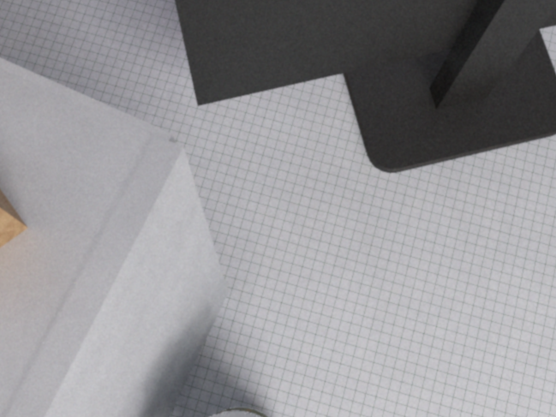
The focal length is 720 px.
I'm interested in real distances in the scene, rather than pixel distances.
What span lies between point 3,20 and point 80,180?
1.889 ft

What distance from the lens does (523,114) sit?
2.492 ft

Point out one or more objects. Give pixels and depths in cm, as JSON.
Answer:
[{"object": "monitor", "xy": [392, 29], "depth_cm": 60.9}]

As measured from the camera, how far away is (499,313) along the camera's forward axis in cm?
71.7

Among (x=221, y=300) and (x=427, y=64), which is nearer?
(x=221, y=300)

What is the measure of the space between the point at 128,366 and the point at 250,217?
14.42 inches

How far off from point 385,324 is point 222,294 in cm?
16.7

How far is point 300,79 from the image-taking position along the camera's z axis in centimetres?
66.0

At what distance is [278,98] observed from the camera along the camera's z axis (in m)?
0.77

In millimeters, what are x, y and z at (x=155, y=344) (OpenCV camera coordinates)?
(-74, 82, 431)

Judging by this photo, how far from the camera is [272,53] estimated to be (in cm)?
59.6

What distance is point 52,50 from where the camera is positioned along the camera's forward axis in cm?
77.6

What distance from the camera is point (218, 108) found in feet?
2.50

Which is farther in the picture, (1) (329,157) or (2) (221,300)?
(1) (329,157)

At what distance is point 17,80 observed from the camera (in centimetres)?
29.8

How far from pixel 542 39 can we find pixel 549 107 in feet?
0.26

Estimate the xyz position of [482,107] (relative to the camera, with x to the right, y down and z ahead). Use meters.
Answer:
(0.215, -0.106, 0.760)
